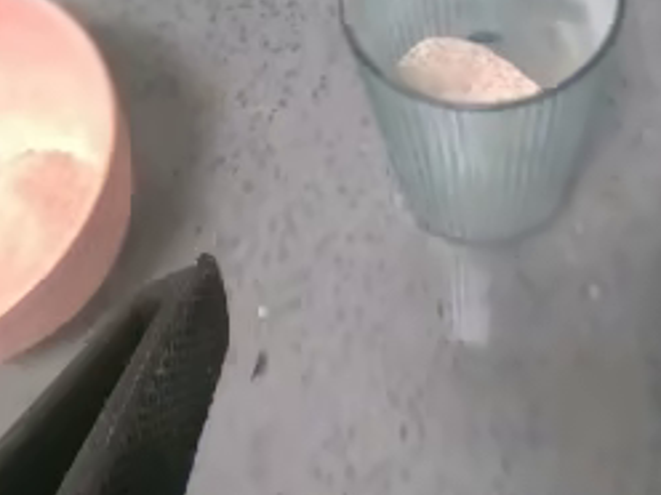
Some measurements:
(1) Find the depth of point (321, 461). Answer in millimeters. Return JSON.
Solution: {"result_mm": 317}
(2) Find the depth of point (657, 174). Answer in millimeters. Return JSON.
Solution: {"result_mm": 344}
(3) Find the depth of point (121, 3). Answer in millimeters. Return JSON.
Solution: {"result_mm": 425}
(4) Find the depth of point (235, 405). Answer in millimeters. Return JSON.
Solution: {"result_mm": 333}
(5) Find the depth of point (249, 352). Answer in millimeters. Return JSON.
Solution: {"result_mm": 341}
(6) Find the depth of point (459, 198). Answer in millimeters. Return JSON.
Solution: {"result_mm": 303}
